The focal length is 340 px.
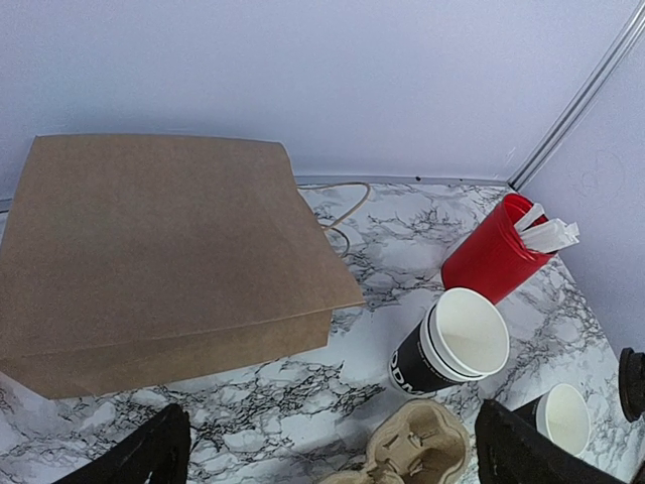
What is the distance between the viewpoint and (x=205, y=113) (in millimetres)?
395

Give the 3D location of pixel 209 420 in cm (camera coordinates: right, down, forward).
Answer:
(-11.6, 16.7, 28.7)

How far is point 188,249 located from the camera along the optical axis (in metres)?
0.267

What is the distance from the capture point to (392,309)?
434 millimetres

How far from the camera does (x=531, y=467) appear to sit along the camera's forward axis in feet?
0.193

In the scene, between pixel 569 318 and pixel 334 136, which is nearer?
pixel 334 136

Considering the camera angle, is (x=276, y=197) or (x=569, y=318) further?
(x=569, y=318)

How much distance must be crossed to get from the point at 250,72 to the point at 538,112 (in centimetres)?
60.3

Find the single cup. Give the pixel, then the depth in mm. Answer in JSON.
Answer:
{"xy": [559, 417], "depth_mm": 296}

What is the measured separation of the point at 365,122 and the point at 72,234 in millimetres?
426

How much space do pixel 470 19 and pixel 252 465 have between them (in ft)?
2.006

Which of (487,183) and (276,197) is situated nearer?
(276,197)

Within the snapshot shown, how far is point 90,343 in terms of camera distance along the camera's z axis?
18.6cm

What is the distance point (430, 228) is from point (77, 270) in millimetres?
504

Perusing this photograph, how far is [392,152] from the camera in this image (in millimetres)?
581

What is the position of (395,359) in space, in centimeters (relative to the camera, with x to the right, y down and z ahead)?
(7.4, 12.3, 36.0)

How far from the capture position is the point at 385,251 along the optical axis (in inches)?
19.30

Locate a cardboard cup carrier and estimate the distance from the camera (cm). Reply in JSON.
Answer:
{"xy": [418, 453], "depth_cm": 32.0}

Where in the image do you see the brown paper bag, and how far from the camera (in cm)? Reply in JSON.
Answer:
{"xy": [161, 242], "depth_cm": 26.3}

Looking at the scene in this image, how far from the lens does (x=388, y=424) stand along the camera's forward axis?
293 mm
